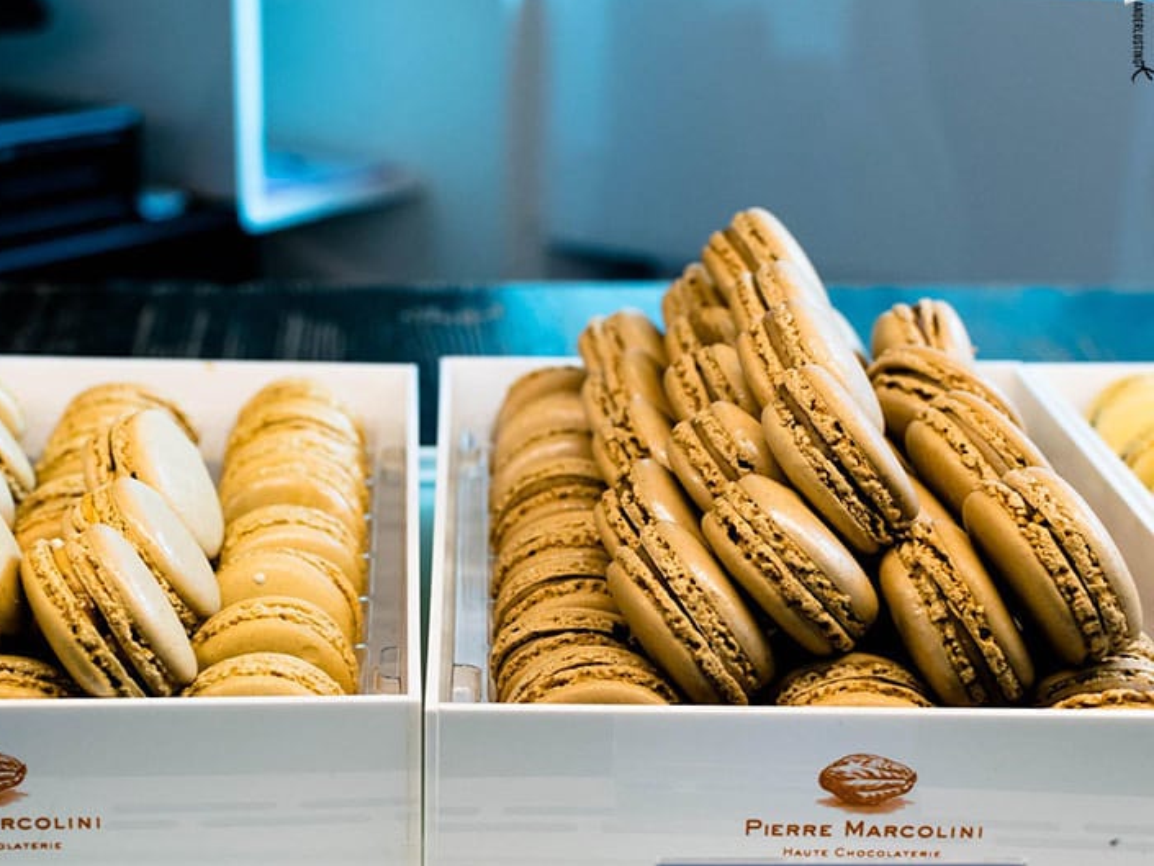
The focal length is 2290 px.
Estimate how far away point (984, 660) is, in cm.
47.2
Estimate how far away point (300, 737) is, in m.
0.45
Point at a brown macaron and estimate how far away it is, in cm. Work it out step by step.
Pixel: (1056, 562)
Edges: (996, 480), (1120, 649)
Size in the image = sqrt((1120 - 996)**2 + (649 - 480)**2) = 210 px
Actual size ~ 4.3 cm
Distance = focal length * actual size / size in the image = 2290 * 4.3 / 210 = 46.9 cm
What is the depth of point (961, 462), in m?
0.50
